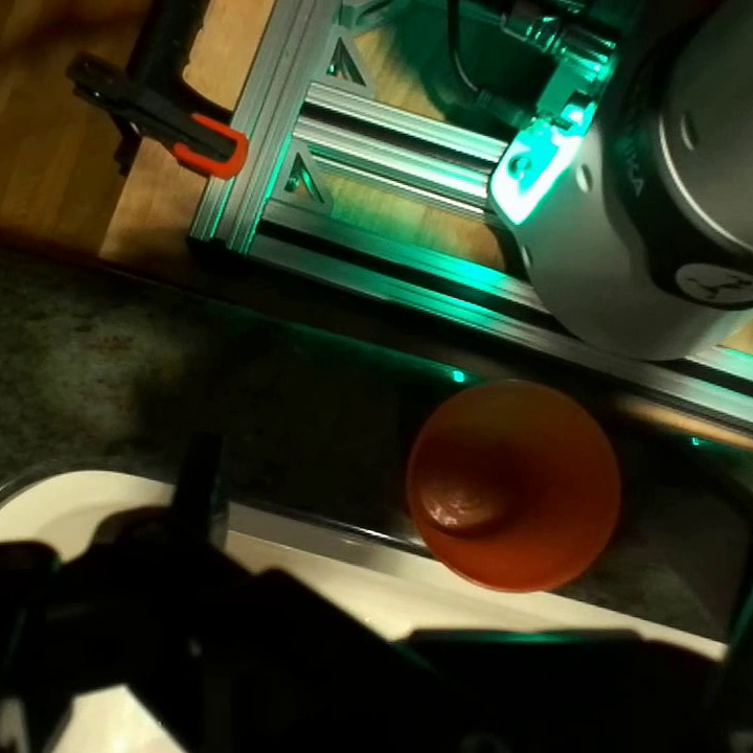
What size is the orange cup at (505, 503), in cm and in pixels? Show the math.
Real span ≈ 7.9 cm
Endpoints: (471, 580), (557, 390)
Span in the image = √((557 - 471)² + (580 - 390)²) = 209 px
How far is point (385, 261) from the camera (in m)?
0.43
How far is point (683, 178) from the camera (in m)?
0.29
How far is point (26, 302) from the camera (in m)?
0.37
